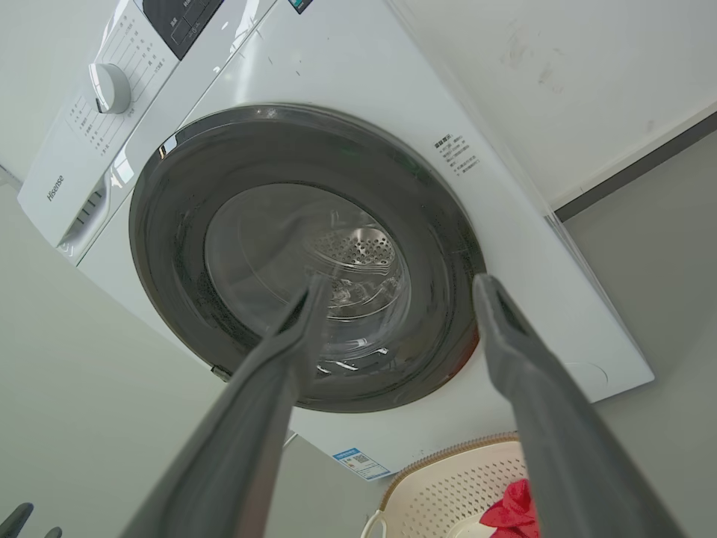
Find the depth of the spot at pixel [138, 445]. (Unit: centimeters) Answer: approx. 118.6 cm
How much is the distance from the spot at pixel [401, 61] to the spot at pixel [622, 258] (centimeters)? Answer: approx. 70.3 cm
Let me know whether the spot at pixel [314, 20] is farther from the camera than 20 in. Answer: no
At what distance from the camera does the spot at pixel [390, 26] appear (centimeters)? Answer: approx. 34.6 cm
